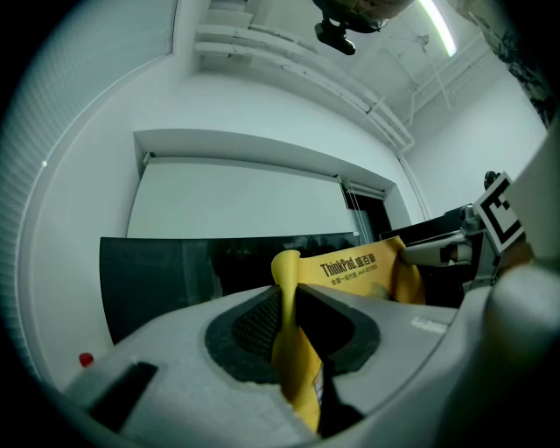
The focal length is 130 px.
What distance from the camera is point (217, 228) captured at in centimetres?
53.0

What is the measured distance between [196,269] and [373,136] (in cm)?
257.6

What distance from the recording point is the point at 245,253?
0.23 m

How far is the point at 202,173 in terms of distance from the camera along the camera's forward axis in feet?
1.89

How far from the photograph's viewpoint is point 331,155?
0.78 m

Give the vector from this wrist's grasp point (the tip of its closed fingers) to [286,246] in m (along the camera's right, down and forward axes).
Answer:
(0.000, -0.007, 0.149)

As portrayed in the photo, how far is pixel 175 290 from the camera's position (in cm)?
16.7

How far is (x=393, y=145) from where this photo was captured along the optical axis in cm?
173.9

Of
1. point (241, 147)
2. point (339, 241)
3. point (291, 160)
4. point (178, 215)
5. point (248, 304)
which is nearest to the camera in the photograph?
point (248, 304)

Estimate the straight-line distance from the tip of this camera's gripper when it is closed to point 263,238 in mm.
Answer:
146

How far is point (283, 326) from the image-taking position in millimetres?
97

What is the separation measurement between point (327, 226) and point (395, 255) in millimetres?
611

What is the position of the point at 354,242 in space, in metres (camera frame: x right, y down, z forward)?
(0.197, 0.054, 0.333)

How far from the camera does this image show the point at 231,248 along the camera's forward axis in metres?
0.22

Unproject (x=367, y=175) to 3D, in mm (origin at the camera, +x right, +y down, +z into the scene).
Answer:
(735, -415, 1002)

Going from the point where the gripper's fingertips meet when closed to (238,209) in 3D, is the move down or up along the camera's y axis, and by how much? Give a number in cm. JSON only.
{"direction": "up", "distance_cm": 11.6}

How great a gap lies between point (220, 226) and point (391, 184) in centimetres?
165.9

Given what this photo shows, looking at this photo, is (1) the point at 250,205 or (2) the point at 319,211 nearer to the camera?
(1) the point at 250,205

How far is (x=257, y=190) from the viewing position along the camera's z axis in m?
0.66

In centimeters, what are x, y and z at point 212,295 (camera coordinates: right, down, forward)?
(-11.6, 12.0, 18.8)

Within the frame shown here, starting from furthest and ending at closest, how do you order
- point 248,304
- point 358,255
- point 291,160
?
point 291,160
point 358,255
point 248,304

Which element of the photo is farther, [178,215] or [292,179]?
[292,179]

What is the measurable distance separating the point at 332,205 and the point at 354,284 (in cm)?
77.0

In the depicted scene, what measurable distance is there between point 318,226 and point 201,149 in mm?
767

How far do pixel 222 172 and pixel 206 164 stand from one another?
0.10m

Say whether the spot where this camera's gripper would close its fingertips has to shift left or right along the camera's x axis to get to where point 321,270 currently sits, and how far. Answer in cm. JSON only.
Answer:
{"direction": "right", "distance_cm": 3.5}

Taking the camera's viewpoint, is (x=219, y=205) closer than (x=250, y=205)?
Yes
